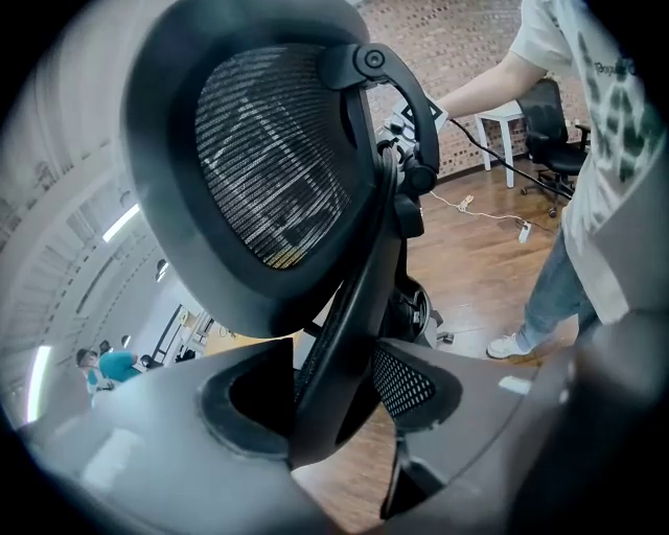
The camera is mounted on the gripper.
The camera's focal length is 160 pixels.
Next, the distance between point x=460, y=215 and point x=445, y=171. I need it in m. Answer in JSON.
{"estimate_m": 0.850}
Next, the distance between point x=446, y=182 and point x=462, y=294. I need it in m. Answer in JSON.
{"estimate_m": 1.621}
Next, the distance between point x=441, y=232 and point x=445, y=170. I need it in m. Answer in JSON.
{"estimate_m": 1.064}
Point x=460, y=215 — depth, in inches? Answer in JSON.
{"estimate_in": 49.7}
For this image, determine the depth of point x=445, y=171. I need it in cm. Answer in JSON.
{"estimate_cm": 162.8}
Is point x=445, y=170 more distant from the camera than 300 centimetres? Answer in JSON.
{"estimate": false}
